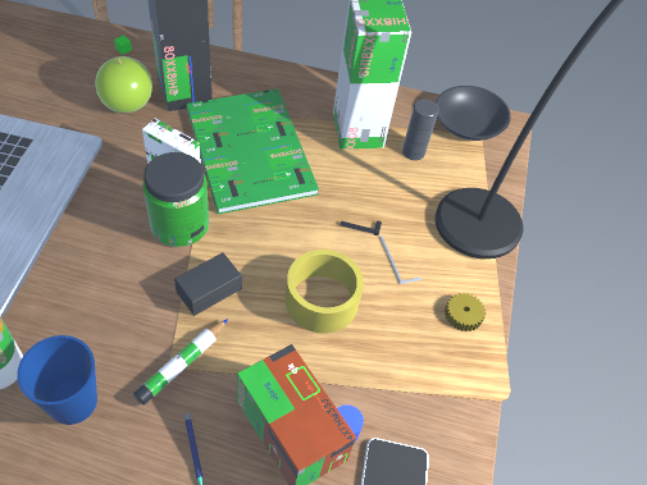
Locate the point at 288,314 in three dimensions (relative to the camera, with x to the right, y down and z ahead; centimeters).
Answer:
(-4.4, 8.9, 85.3)

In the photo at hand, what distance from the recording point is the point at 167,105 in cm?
104.0

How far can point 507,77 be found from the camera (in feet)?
8.012

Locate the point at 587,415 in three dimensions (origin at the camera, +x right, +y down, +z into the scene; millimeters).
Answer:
(635, 419, 1718)

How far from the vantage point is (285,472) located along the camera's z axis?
0.718 m

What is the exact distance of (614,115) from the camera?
2.371 metres

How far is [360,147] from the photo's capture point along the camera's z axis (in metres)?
1.030

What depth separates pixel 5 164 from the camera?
0.938m

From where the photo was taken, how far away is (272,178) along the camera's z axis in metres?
0.966

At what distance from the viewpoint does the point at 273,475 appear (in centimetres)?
73.4

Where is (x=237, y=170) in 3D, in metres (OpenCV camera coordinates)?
(-0.122, -0.101, 0.969)

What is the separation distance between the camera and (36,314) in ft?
2.685
